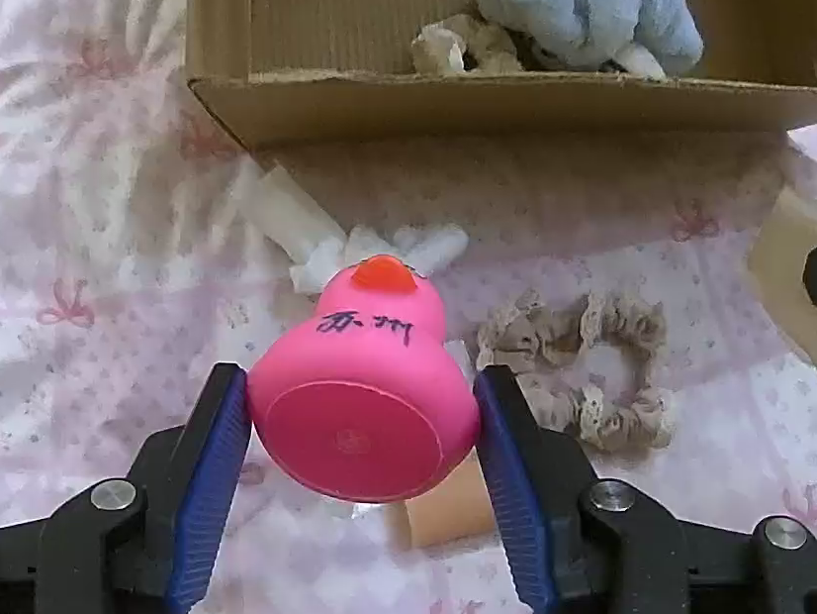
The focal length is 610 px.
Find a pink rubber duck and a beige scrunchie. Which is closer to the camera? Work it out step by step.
Pink rubber duck: at (362, 395), depth ≈ 10.0 cm
Beige scrunchie: at (453, 45), depth ≈ 21.7 cm
Comparison: 10.0 < 21.7
Closer to the camera: pink rubber duck
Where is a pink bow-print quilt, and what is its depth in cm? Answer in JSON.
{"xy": [51, 98], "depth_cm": 25.7}
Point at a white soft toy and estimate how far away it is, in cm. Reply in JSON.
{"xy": [327, 238], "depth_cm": 20.5}
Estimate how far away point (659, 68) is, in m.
0.225
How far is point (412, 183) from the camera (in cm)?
23.9
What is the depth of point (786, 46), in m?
0.256
